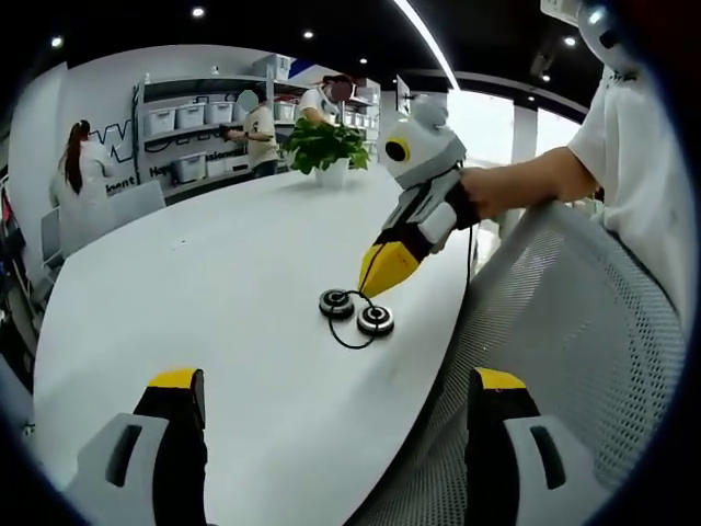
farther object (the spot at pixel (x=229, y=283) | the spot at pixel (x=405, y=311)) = spot at pixel (x=229, y=283)
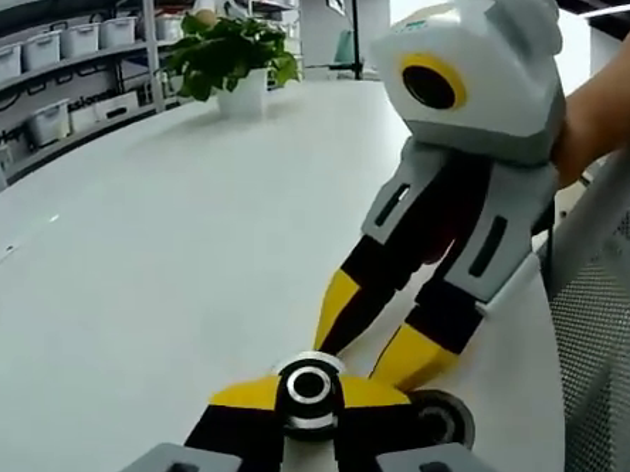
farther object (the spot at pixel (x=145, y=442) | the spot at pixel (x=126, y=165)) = spot at pixel (x=126, y=165)
